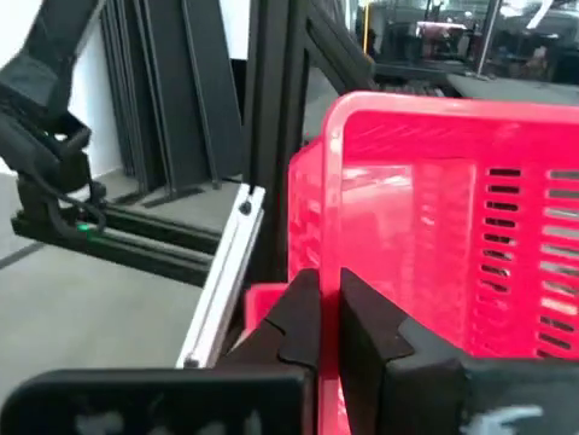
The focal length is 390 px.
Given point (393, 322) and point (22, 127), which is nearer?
point (393, 322)

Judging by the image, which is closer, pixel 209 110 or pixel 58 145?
pixel 58 145

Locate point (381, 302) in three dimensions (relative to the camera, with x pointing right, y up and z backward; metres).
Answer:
(0.019, -0.018, -0.082)

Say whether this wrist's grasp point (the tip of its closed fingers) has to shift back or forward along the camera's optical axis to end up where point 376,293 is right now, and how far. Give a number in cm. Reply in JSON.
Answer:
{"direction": "back", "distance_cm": 2.2}

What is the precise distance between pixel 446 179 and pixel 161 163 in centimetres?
263.6

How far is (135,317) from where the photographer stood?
5.051 feet

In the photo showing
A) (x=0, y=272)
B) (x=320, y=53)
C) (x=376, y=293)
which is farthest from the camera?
(x=0, y=272)

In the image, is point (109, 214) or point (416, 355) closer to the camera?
point (416, 355)

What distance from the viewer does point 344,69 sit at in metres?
0.280

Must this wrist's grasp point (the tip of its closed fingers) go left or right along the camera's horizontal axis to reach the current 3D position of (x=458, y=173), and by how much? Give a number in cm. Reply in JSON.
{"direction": "right", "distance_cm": 7.0}

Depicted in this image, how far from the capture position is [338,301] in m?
0.089

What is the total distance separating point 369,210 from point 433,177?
3.5cm

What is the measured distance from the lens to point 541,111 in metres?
0.113

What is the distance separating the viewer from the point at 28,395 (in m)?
0.035

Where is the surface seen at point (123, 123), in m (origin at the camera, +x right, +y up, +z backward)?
(-1.105, 0.622, -2.588)

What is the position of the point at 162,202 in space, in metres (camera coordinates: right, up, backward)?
(-0.806, 0.095, -2.467)

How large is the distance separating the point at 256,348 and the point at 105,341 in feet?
5.140

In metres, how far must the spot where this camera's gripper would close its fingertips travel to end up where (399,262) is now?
0.084

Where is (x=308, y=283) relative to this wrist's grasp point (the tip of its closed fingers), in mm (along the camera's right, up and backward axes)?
(-5, 3, 16)

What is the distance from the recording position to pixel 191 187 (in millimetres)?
2719

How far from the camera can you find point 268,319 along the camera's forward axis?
2.90 inches

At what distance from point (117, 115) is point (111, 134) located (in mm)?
147

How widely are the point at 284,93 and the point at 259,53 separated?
3.3 cm

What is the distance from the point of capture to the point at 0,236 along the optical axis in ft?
6.556

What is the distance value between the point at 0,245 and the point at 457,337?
2.312 metres

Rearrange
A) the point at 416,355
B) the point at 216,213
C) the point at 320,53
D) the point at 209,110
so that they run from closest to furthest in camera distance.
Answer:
the point at 416,355 → the point at 320,53 → the point at 216,213 → the point at 209,110

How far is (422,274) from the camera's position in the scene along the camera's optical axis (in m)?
0.183
